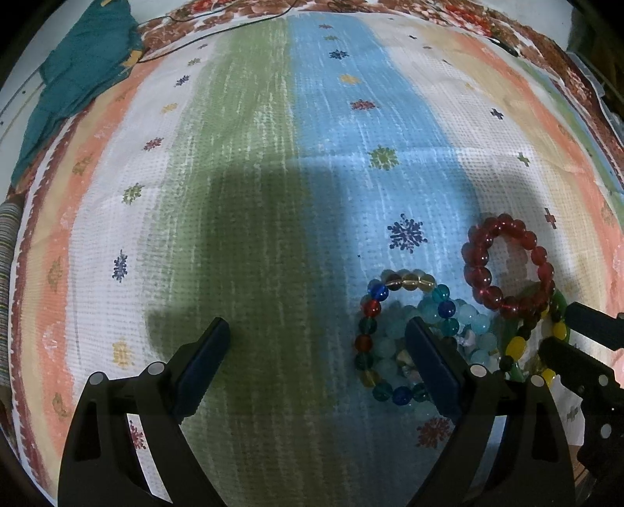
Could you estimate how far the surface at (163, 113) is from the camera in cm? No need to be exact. approx. 18 cm
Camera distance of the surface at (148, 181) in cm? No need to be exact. approx. 15 cm
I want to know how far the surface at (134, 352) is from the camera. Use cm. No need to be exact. approx. 11 cm
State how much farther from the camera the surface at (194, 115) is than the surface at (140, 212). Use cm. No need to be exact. approx. 3 cm
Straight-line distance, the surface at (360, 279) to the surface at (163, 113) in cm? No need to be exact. approx. 25 cm
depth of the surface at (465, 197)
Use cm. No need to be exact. approx. 13 cm
